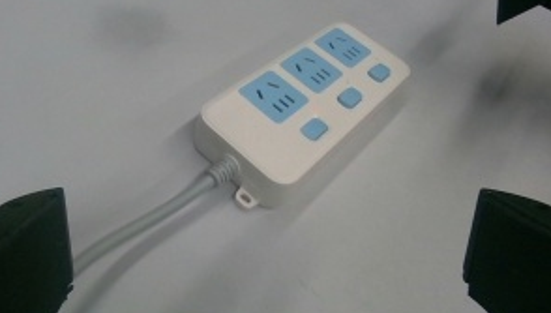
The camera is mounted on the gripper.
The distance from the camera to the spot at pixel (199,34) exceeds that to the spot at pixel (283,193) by 9 centimetres.
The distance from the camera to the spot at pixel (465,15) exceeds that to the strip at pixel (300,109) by 20 centimetres.
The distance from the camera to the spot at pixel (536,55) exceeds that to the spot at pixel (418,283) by 20 centimetres.
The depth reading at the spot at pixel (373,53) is 32 centimetres.
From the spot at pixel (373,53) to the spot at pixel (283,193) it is 15 centimetres.
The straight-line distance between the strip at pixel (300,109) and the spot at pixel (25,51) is 19 centimetres.
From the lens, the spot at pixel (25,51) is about 26 centimetres away.
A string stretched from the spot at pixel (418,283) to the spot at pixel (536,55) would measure 32 centimetres.
